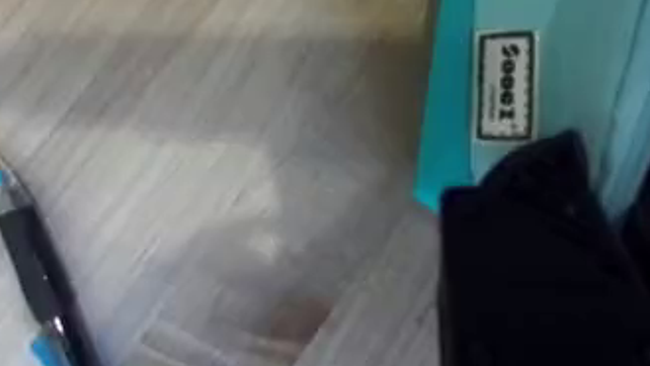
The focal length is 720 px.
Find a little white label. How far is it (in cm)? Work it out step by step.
Position in the image: (504, 62)
Edges: (505, 32), (505, 139)
Span in the image = 139 - 32 = 107 px
Actual span ~ 3.0 cm
Distance = focal length * actual span / span in the image = 720 * 3.0 / 107 = 20.2 cm
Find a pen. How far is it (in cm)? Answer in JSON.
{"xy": [62, 345], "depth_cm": 21.3}
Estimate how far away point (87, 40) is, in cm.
22.6
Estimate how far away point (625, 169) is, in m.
0.175
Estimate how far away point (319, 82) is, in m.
0.245
